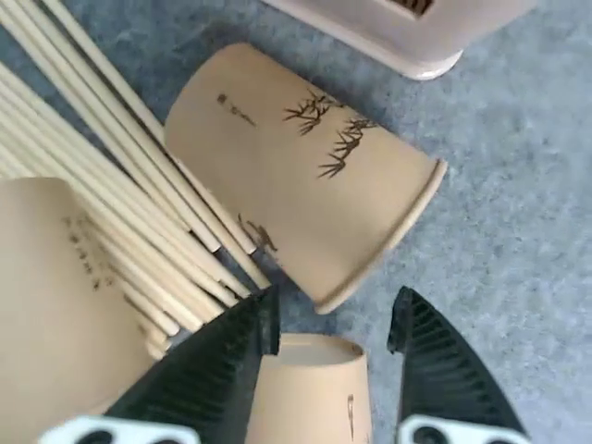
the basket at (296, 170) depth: 5.6 in
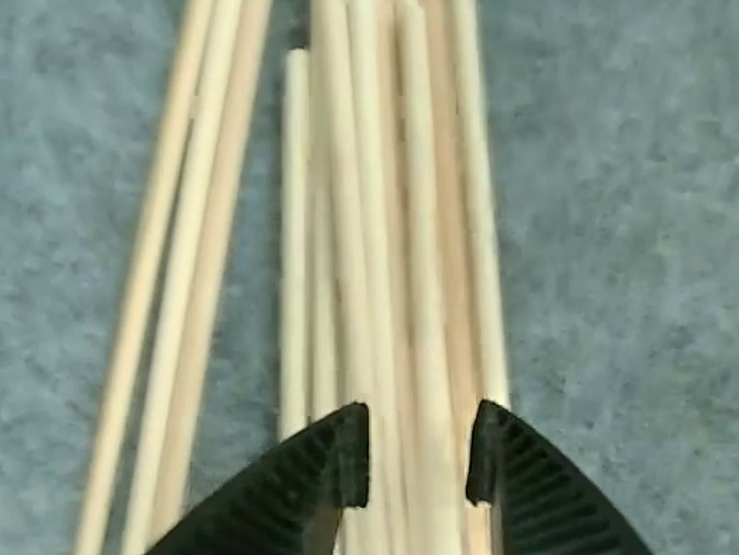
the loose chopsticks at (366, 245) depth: 5.2 in
